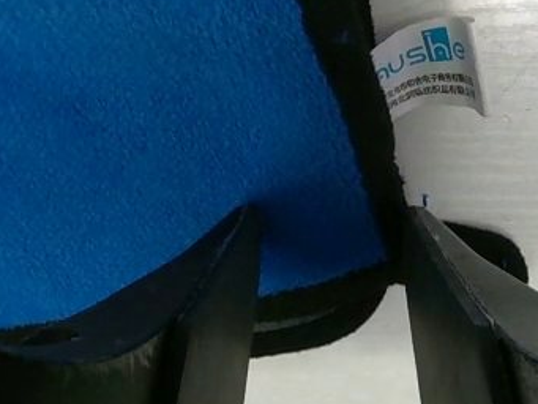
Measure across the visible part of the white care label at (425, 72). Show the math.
Actual size ≈ 1.8 cm
Edges: (419, 22), (430, 103)
Apparent size = √((430 − 419)² + (103 − 22)²) = 82 px
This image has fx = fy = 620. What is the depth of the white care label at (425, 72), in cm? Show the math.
Distance from the camera = focal length × actual size / apparent size = 620 × 1.8 / 82 = 13.6 cm
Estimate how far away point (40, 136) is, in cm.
13.5
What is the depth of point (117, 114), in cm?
13.2
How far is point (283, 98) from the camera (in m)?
0.130
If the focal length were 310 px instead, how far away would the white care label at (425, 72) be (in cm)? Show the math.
Distance from the camera = focal length × actual size / apparent size = 310 × 1.8 / 82 = 6.8 cm
